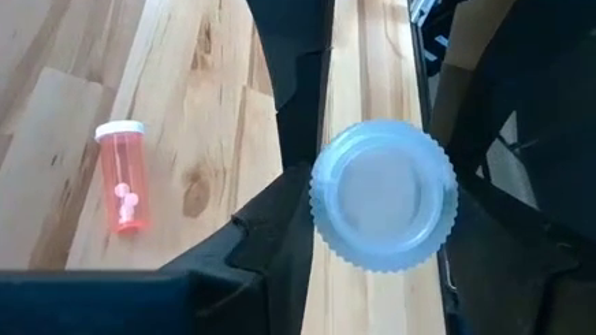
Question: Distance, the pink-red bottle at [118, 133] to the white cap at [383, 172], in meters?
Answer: 0.22 m

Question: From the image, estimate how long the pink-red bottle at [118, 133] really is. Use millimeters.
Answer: 65 mm

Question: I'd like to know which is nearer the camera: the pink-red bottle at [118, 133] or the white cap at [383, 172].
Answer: The white cap

